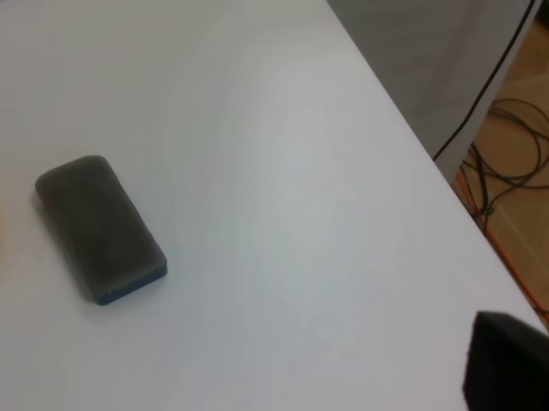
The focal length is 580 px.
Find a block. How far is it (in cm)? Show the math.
Pixel: (100, 229)
Opposite edges: (60, 248), (135, 207)
Apparent size = sqrt((135 - 60)**2 + (248 - 207)**2) = 85 px
Real size ~ 5.0 cm
Distance = focal length * real size / apparent size = 580 * 5.0 / 85 = 34.1 cm
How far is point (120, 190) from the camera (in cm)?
36.2
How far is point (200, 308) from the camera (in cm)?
33.3
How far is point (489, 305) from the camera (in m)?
0.345
